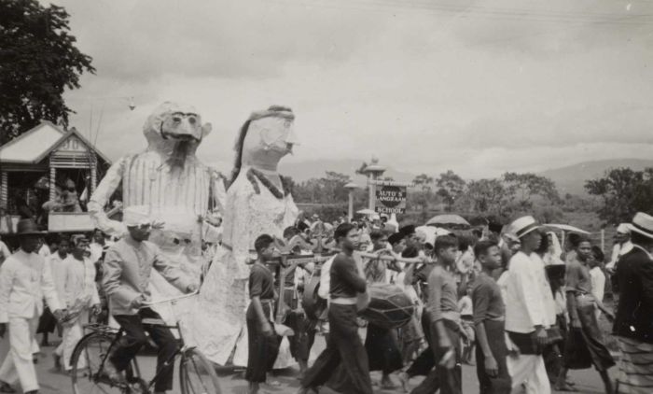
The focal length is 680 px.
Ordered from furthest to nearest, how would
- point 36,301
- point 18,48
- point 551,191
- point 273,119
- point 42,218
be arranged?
point 551,191 → point 18,48 → point 42,218 → point 273,119 → point 36,301

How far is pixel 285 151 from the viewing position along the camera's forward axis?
28.7 feet

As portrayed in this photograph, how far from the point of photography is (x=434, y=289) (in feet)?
18.6

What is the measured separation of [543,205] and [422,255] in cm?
2925

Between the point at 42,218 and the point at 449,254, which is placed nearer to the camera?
the point at 449,254

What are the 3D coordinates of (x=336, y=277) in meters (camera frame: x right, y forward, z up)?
(0.09, 6.05, -0.72)

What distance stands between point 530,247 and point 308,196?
6599cm

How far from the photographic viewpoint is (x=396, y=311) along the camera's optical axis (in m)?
6.88

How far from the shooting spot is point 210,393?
213 inches

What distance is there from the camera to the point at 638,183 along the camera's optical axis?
1697 cm

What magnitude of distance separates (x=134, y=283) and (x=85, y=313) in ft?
10.1

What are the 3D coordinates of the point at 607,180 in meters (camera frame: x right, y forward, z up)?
(7.64, 18.39, 0.44)

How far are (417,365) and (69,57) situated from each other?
24230 mm

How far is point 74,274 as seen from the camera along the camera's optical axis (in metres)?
8.70

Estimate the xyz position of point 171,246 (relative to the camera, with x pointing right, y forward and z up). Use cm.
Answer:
(-205, 893, -66)

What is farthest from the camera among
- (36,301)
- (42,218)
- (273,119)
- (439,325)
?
(42,218)

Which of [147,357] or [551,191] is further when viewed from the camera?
[551,191]

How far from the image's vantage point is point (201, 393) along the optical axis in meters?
5.41

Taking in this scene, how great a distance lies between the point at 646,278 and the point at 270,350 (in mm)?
3427

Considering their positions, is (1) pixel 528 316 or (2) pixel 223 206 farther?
(2) pixel 223 206

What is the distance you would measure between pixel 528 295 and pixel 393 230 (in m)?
5.61

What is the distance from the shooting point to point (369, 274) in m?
7.81

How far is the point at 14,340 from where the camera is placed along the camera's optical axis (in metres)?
6.45
